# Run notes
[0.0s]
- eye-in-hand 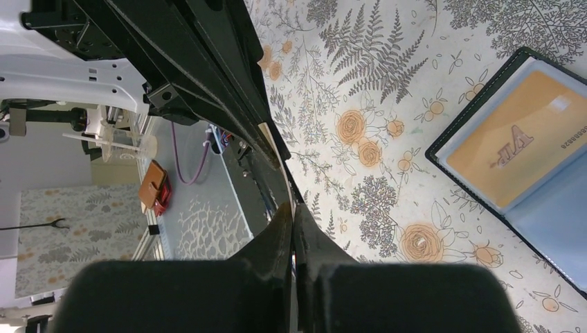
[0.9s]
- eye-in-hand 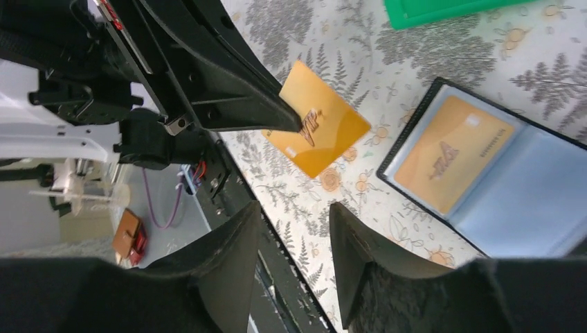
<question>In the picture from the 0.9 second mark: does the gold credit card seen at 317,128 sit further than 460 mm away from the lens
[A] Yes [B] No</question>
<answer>B</answer>
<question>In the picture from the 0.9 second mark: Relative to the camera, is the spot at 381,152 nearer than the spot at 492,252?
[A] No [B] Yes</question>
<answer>A</answer>
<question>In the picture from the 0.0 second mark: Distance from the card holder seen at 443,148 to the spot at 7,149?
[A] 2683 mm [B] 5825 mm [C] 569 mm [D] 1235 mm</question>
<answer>A</answer>
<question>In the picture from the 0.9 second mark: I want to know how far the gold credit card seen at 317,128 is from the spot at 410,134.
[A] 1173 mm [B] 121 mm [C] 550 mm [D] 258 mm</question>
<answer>B</answer>
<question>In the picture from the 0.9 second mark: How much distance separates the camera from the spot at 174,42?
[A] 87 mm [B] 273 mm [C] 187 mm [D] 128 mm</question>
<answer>C</answer>
